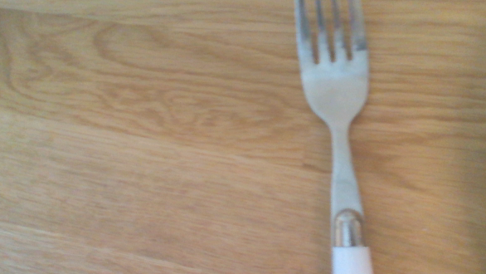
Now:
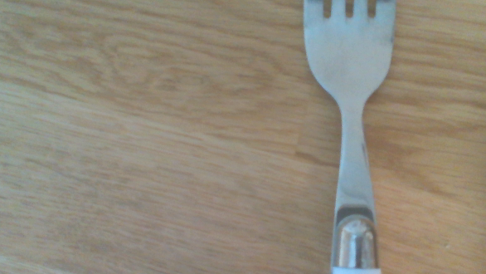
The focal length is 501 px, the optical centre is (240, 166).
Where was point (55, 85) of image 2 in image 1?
[134, 129]
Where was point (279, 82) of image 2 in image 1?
[288, 113]
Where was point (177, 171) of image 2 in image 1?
[219, 184]
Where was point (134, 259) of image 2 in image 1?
[194, 248]
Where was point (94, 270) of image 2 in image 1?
[167, 257]
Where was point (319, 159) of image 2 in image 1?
[321, 168]
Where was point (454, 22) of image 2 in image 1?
[418, 56]
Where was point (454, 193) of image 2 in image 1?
[425, 187]
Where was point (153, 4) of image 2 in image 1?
[196, 65]
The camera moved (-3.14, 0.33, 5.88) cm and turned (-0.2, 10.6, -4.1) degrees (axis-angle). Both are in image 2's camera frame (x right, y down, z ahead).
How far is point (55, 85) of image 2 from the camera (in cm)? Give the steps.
In image 1: (134, 129)
Lens distortion: small
With the camera's turn undone = (134, 129) rotated by (0.2, -10.6, 4.1) degrees = (35, 114)
Parallax in y = 114 − 85 = 29 px
Pixels from centre = 114 − 166 = -52 px
Depth = (focal length × move down − pixels from centre × move ahead) / parallax = (501 × 0.33 − (-52) × 5.88) / 29 = (165.33 − (-305.76)) / 29 = 471.09 / 29 = 16.2 cm
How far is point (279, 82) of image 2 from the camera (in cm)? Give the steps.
In image 1: (288, 113)
Lens distortion: small
With the camera's turn undone = (288, 113) rotated by (0.2, -10.6, 4.1) degrees = (199, 112)
Parallax in x = 199 − 279 = -80 px
Pixels from centre = 199 − 240 = -41 px
Depth = (focal length × move right − pixels from centre × move ahead) / parallax = (501 × (-3.14) − (-41) × 5.88) / (-80) = (-1573.14 − (-241.08)) / (-80) = -1332.06 / (-80) = 16.7 cm
